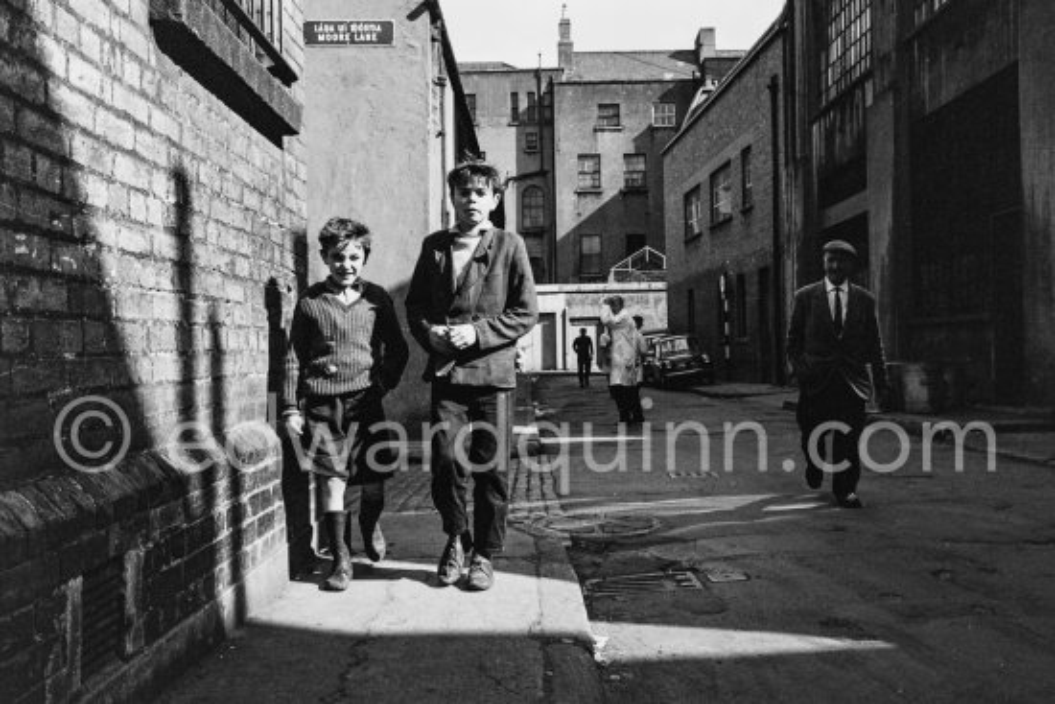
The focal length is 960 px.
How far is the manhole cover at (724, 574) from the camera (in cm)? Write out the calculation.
Opposite edges: (704, 575), (748, 576)
Actual size ≈ 21.4 cm
Size in the image = √((748 - 704)² + (576 - 575)²) = 44 px
Depth = focal length · actual size / size in the image = 960 · 21.4 / 44 = 466.9 cm
